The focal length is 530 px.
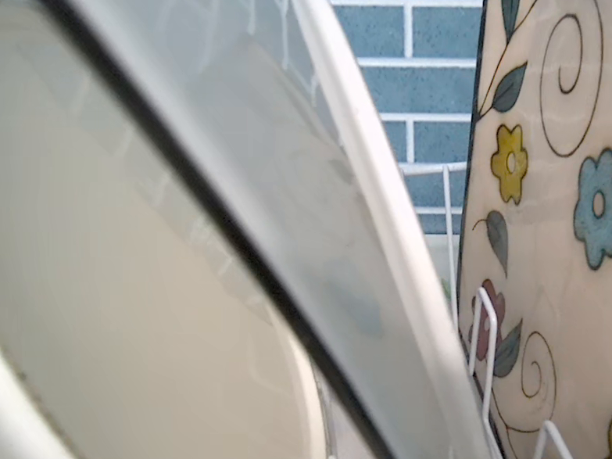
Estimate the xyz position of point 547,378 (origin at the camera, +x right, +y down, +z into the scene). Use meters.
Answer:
(0.098, 0.056, 0.194)

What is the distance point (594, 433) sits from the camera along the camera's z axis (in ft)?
0.511

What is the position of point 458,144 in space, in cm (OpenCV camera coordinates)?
(13.9, -7.0, 47.3)

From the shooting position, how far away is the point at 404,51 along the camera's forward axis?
0.455 meters

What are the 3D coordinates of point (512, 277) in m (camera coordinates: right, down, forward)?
(0.096, 0.020, 0.232)

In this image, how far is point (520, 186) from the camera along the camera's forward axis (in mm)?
225

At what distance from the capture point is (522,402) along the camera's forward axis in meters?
0.215

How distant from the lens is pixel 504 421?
9.18 inches

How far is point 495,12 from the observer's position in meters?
0.242

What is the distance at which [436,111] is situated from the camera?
46.6 centimetres

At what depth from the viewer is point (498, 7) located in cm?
24.0

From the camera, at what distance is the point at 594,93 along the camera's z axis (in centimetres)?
16.3
